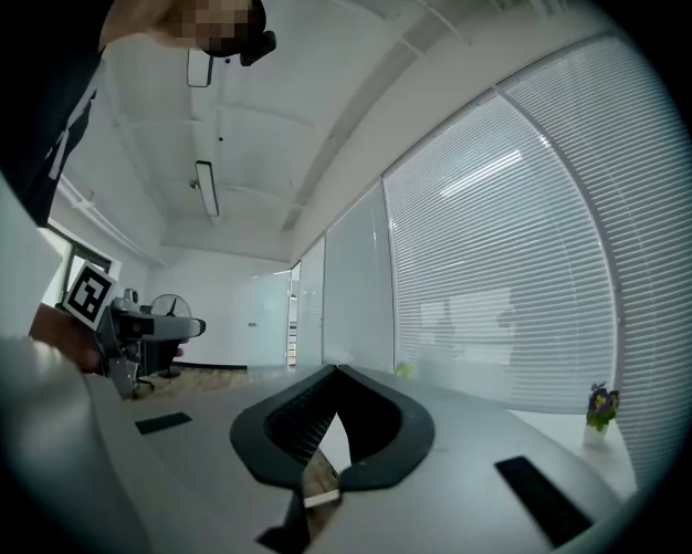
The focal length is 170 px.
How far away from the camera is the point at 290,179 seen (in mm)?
1988

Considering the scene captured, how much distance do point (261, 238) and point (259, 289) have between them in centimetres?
92.2

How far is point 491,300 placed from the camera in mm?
458

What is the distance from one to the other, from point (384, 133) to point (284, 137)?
1.125 meters

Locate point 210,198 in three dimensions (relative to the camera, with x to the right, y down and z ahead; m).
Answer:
(-1.942, -1.142, 1.893)

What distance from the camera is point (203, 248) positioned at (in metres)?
2.320

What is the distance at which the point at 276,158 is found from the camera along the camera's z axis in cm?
169.2

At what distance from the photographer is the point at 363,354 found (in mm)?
998

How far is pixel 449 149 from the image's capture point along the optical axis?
61.3cm

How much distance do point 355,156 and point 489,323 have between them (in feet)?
5.212

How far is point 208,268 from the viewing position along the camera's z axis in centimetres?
233.6

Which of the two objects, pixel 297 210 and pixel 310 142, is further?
pixel 297 210

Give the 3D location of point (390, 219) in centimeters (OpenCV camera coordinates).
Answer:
(26.3, -33.8, 93.9)

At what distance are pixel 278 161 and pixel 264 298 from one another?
6.626 feet

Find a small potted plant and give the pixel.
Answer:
(598, 405)

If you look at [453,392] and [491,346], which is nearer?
[491,346]

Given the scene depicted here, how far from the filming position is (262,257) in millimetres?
2727
